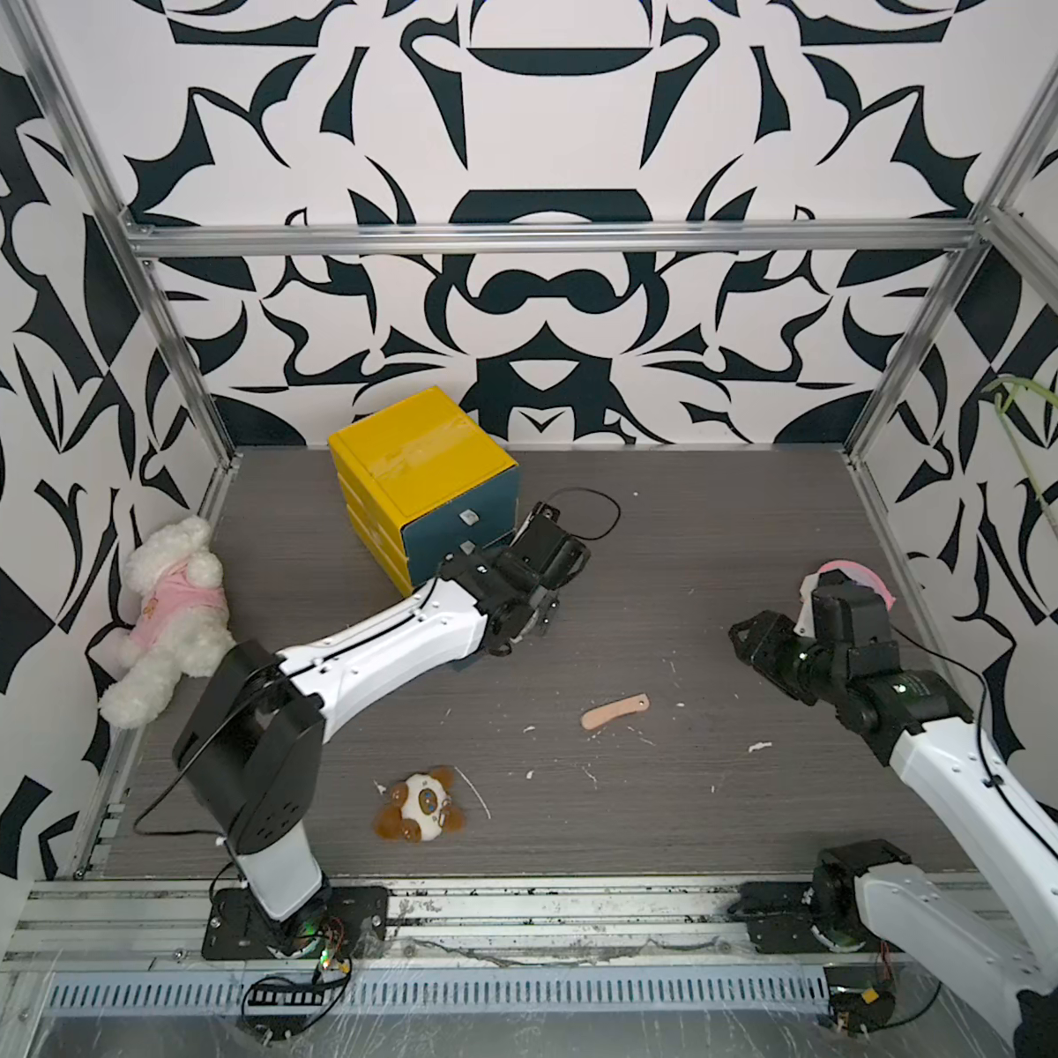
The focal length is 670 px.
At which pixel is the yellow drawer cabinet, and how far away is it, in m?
(394, 472), 0.857 m
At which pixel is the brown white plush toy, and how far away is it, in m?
(420, 808), 0.807 m
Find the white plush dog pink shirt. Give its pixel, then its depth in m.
(182, 623), 0.891 m
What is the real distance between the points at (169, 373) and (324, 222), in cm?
37.9
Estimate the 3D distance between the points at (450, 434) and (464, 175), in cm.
34.3
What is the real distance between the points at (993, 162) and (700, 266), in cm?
38.6
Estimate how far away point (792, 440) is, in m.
1.257
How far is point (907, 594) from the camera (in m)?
1.092
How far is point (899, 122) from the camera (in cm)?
84.4
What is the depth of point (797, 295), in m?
1.038
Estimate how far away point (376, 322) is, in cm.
107.1
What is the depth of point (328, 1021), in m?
0.698
